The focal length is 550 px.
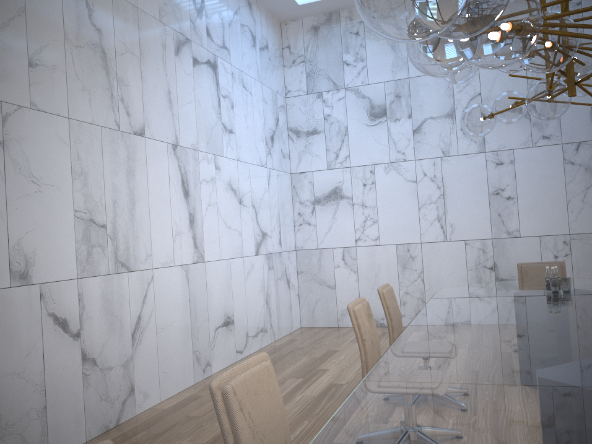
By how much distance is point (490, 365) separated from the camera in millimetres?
2433

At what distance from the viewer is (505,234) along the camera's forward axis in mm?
7857

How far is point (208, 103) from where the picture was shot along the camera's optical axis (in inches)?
254

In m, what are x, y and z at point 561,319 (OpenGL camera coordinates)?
(1.67, -0.61, -3.46)

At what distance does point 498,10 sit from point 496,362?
159 centimetres

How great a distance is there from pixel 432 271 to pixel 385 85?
2.92m

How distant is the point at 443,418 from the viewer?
179cm

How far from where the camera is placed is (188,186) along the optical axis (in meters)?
5.88

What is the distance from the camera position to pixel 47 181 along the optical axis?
13.1 feet

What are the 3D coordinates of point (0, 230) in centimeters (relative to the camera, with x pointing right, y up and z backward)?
(-194, -5, -359)

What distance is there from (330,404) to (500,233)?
4318mm

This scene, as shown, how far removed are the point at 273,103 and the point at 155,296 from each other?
4.25 metres

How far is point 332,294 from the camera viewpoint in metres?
8.71

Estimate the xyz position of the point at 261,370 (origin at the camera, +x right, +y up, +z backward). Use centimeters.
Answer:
(-13, -57, -213)

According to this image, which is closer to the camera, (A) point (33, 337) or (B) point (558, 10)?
(A) point (33, 337)

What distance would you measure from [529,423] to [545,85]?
102 inches

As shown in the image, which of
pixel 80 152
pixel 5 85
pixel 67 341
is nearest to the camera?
pixel 5 85

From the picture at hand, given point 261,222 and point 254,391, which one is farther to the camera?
point 261,222

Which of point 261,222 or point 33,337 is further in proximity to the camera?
point 261,222

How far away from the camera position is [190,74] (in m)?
6.09

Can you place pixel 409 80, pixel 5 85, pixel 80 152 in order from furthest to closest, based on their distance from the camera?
1. pixel 409 80
2. pixel 80 152
3. pixel 5 85

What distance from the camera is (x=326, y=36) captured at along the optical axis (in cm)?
877

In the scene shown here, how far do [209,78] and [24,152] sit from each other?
309 centimetres
